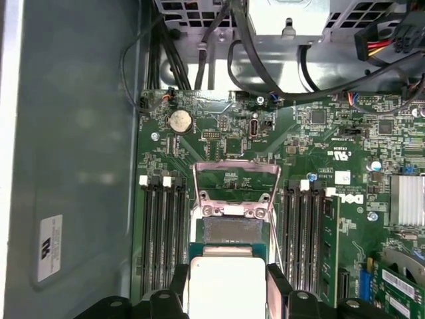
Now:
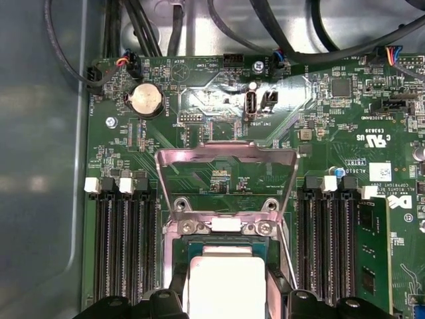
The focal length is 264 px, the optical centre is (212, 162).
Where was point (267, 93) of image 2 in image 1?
[265, 121]
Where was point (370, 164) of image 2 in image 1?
[336, 172]
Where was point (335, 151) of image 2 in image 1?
[311, 162]
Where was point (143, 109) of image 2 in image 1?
[178, 128]
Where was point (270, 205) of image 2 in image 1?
[265, 198]
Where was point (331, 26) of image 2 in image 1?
[315, 69]
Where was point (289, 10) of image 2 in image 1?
[284, 56]
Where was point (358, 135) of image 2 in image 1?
[328, 151]
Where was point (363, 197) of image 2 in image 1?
[326, 195]
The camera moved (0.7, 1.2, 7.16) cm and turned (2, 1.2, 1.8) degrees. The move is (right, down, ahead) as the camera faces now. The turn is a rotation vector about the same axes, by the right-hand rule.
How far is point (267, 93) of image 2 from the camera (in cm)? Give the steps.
Same point in image 1: (265, 121)
Lens distortion: small
With the camera's turn undone = (265, 121) rotated by (-2, -1.2, -1.8) degrees = (258, 129)
Parallax in y = 129 - 93 = 36 px
Pixels from centre = 129 - 162 = -33 px
Depth = (focal length × move down - pixels from centre × move ahead) / parallax = (264 × 1.2 - (-33) × 7.16) / 36 = (316.8 - (-236.28)) / 36 = 553.08 / 36 = 15.4 cm
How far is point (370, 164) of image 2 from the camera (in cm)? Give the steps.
Same point in image 1: (336, 172)
Lens distortion: small
With the camera's turn undone = (336, 172) rotated by (-2, -1.2, -1.8) degrees = (330, 177)
Parallax in x = 330 - 370 = -40 px
Pixels from centre = 330 - 212 = 118 px
Depth = (focal length × move right - pixels from centre × move ahead) / parallax = (264 × 0.7 - 118 × 7.16) / (-40) = (184.8 - 844.88) / (-40) = -660.08 / (-40) = 16.5 cm
